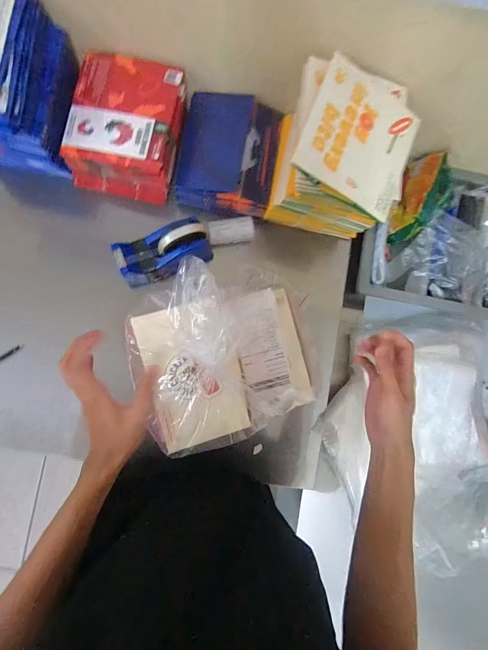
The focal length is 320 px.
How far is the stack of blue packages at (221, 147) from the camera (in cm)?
56.6
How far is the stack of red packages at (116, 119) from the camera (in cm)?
53.5
